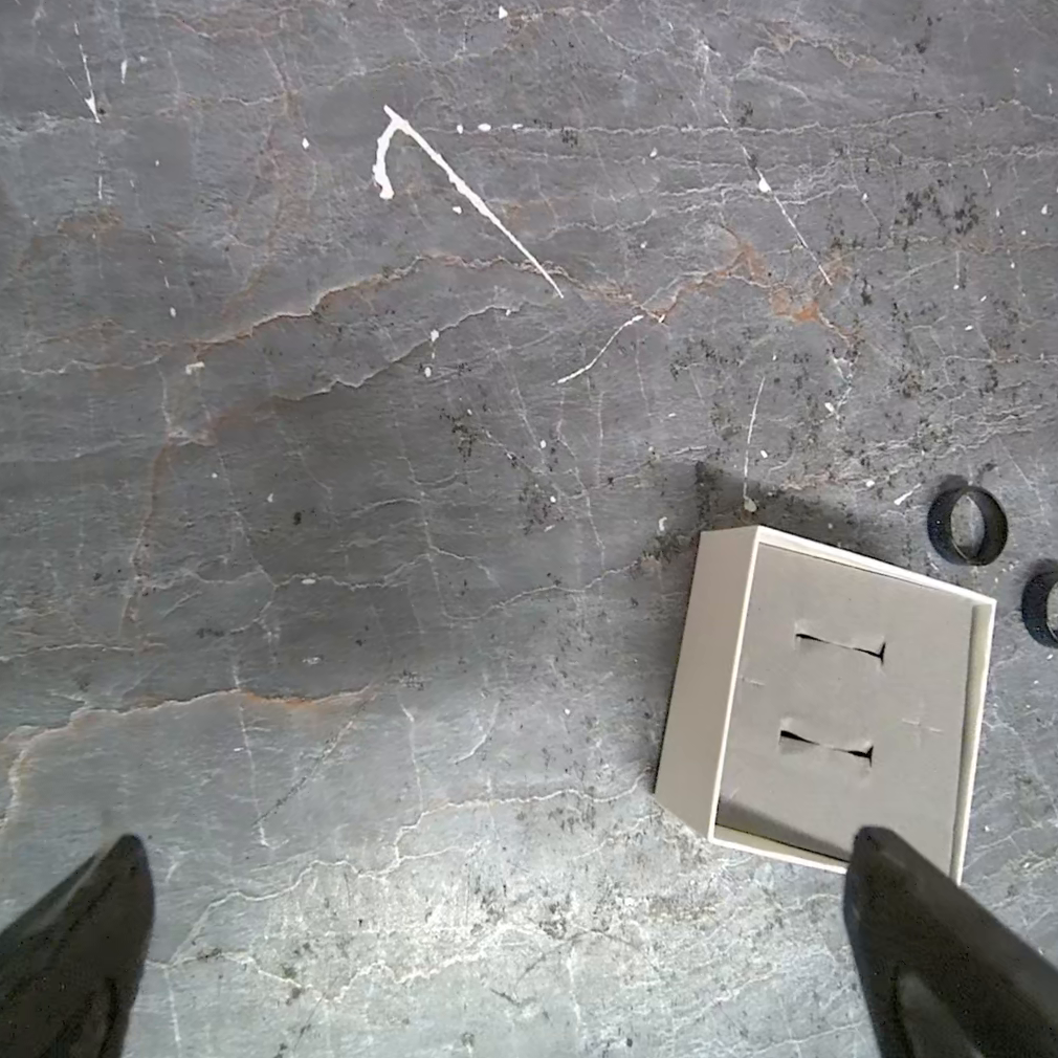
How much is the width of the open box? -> Probably around 79 mm.
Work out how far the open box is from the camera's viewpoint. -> Approximately 183 mm.
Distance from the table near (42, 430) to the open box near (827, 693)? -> It comes to 208 mm.
